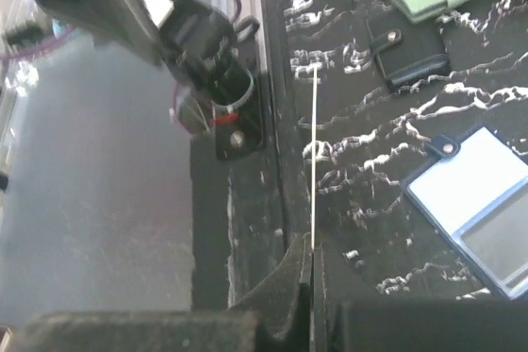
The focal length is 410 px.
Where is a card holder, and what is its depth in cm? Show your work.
Position in the image: (406, 45)
Edges: (373, 56), (440, 35)
Apparent size = √((440 − 373)² + (56 − 35)²) = 70 px
Physical size ≈ 7.8 cm
Depth = focal length × physical size ÷ apparent size = 410 × 7.8 ÷ 70 = 45.7 cm
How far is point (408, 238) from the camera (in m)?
0.40
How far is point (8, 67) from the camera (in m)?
0.83
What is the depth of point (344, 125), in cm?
48.0
